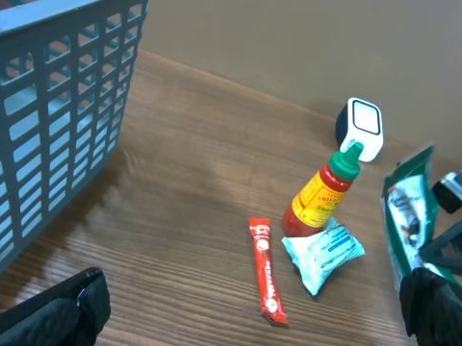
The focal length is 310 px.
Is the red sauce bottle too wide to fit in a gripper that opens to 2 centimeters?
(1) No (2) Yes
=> 2
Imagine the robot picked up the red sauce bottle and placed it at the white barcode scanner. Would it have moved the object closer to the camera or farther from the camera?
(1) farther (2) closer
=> 1
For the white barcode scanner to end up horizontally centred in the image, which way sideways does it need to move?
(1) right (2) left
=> 2
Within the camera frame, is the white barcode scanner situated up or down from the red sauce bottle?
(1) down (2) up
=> 2
